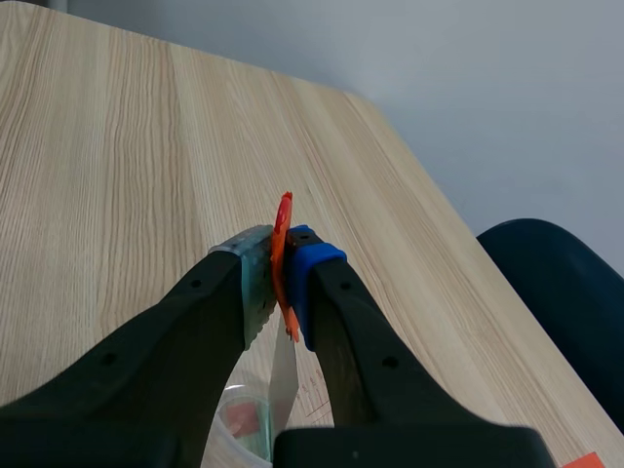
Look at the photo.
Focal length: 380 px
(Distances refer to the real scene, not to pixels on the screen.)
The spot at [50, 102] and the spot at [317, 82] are 48.9 cm apart.
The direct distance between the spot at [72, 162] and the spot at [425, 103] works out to 60.7 cm.
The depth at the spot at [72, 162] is 33.5 cm.
